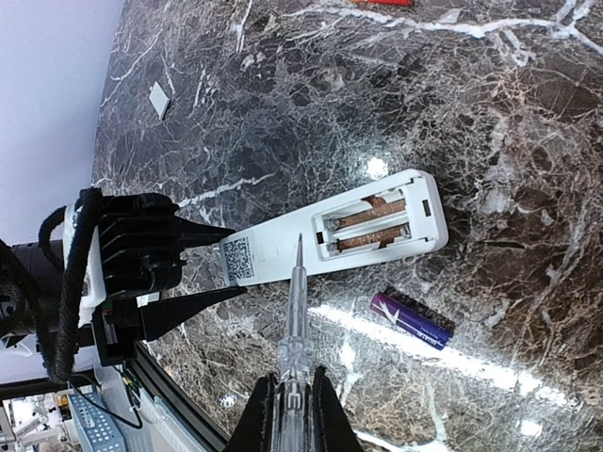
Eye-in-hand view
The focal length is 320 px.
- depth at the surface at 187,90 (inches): 11
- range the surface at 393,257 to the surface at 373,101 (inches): 3
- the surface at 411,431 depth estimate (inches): 6
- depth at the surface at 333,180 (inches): 7
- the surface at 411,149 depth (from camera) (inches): 6
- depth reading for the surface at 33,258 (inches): 5
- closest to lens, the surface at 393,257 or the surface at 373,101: surface at 393,257
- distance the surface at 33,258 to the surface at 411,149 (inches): 8
